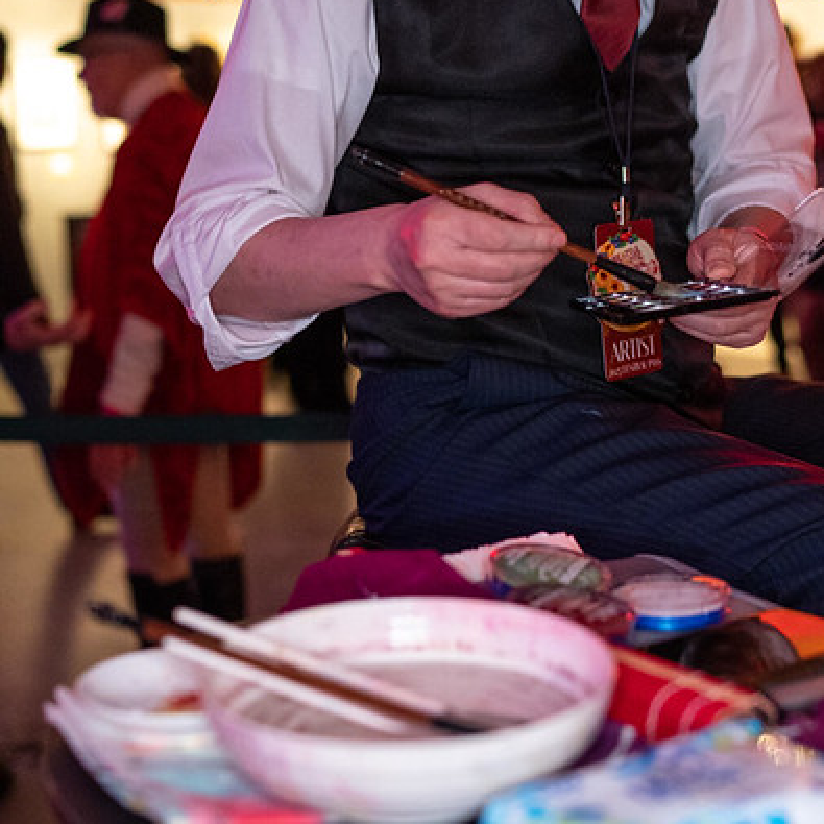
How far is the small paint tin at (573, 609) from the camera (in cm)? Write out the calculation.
Edge pixels: (520, 589), (627, 635)
Real size ≈ 7.3 cm
Size in the image = √((627 − 520)² + (635 − 589)²) = 116 px
Focal length ≈ 1530 px
Distance from the camera = focal length × real size / size in the image = 1530 × 7.3 / 116 = 96.3 cm
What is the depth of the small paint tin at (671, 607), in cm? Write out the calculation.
Edge pixels: (614, 594), (728, 594)
Real size ≈ 7.3 cm
Size in the image = 728 − 614 = 114 px
Distance from the camera = focal length × real size / size in the image = 1530 × 7.3 / 114 = 98.0 cm
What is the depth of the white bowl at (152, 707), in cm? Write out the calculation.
Edge pixels: (75, 700), (201, 700)
Real size ≈ 7.1 cm
Size in the image = 201 − 75 = 126 px
Distance from the camera = focal length × real size / size in the image = 1530 × 7.1 / 126 = 86.2 cm
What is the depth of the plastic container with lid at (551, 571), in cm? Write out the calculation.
Edge pixels: (490, 571), (610, 574)
Real size ≈ 8.1 cm
Size in the image = √((610 − 490)² + (574 − 571)²) = 120 px
Distance from the camera = focal length × real size / size in the image = 1530 × 8.1 / 120 = 103.3 cm
